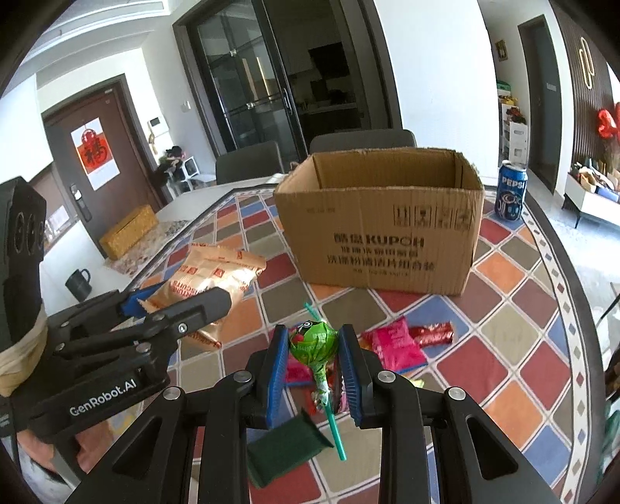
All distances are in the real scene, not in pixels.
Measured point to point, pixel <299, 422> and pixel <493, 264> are 339mm apart.
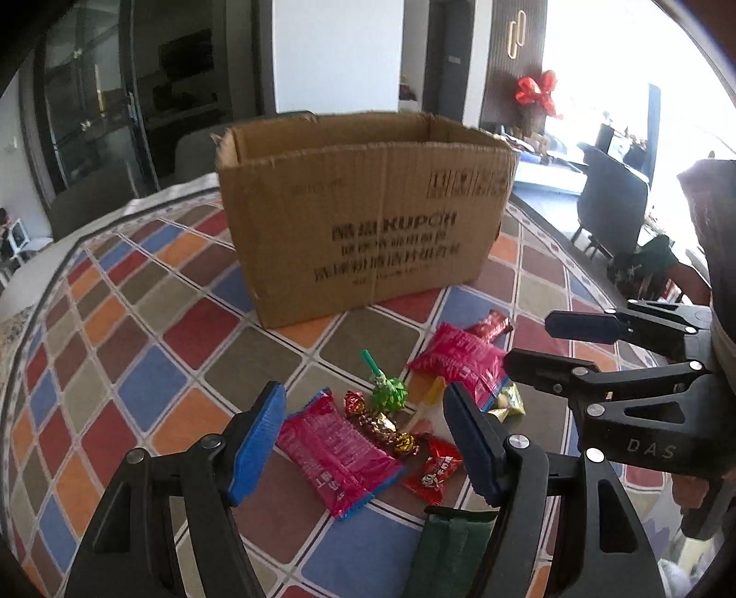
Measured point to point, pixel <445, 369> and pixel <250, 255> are 158mm apart.
